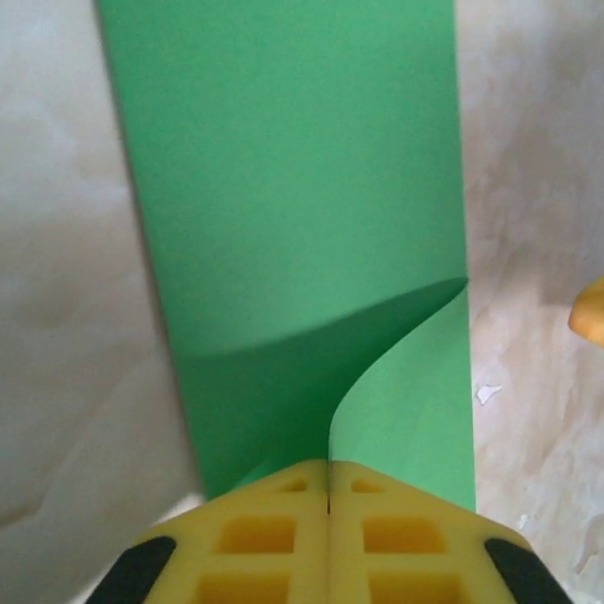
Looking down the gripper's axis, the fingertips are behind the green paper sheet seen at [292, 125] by four centimetres.
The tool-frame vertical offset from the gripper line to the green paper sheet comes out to six centimetres up.
